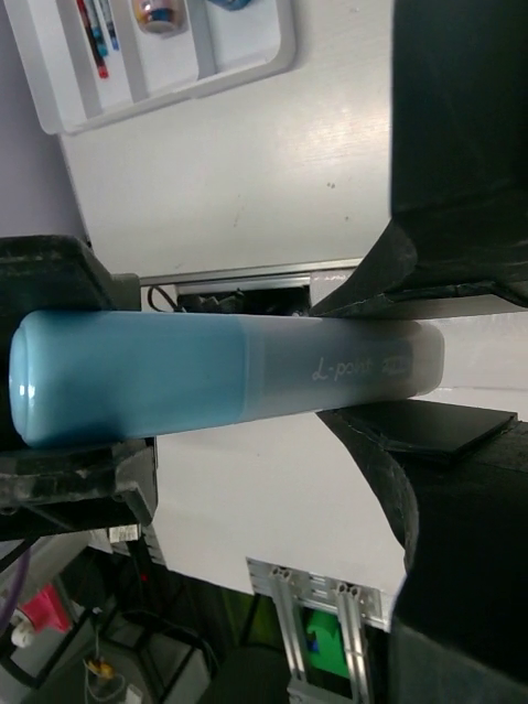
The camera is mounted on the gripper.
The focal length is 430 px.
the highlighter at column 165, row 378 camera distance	8.5 cm
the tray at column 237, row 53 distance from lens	46.0 cm
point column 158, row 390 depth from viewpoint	8.4 cm
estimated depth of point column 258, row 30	44.2 cm
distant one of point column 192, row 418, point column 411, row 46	point column 192, row 418
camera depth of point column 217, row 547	80.4 cm
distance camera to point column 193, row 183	54.6 cm
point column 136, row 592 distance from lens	261.6 cm
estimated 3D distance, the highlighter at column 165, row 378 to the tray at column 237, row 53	50.1 cm
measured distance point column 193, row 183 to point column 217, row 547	63.1 cm
